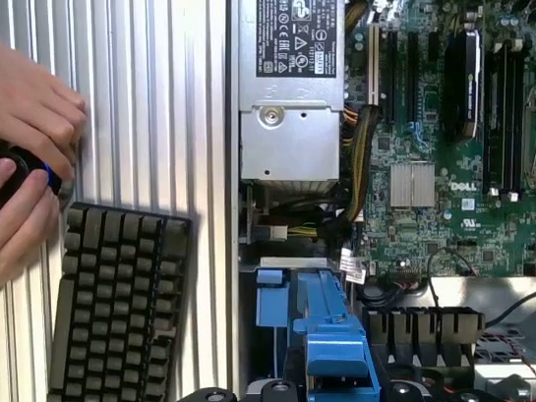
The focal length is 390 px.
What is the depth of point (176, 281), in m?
0.39
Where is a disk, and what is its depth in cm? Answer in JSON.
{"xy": [338, 378], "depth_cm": 12.0}
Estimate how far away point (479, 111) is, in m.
0.32
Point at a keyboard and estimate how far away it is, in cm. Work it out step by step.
Position in the image: (111, 324)
Opposite edges: (54, 336), (174, 351)
Span in the image = √((174 - 54)² + (351 - 336)²) = 121 px
Real span ≈ 12.2 cm
Depth = focal length · real span / span in the image = 390 · 12.2 / 121 = 39.3 cm
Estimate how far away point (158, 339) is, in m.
0.40
